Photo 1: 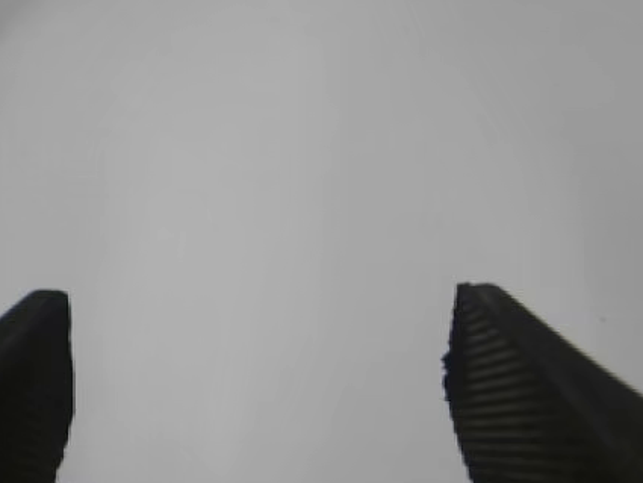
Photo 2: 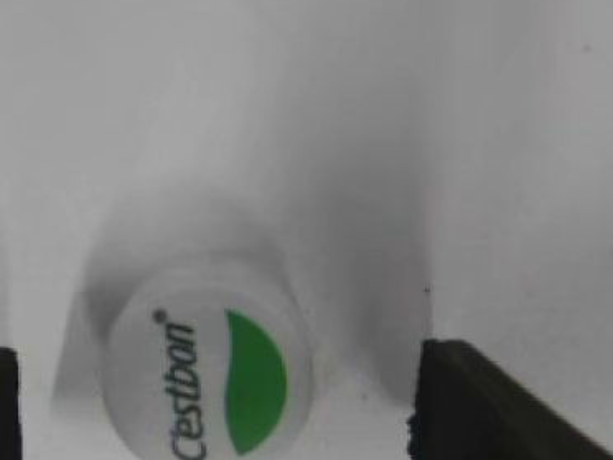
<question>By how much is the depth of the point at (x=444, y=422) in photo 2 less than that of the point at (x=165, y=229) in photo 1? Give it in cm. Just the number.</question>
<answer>28.1</answer>
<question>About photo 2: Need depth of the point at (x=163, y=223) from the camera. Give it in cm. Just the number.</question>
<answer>11.7</answer>
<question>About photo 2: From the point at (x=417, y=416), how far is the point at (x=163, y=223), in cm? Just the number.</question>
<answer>4.7</answer>
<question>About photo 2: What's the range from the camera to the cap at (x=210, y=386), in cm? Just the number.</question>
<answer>10.8</answer>
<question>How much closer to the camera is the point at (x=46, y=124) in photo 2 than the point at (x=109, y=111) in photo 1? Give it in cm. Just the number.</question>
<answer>31.4</answer>
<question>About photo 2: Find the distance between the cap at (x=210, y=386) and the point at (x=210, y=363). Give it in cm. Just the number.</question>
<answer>0.3</answer>
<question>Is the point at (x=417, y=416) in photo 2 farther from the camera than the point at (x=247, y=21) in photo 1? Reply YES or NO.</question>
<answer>NO</answer>
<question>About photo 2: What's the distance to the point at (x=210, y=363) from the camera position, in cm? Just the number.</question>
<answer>10.8</answer>
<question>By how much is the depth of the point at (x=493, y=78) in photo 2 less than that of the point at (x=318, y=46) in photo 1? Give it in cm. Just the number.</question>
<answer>36.1</answer>
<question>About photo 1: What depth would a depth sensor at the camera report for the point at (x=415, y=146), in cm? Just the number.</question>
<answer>43.9</answer>
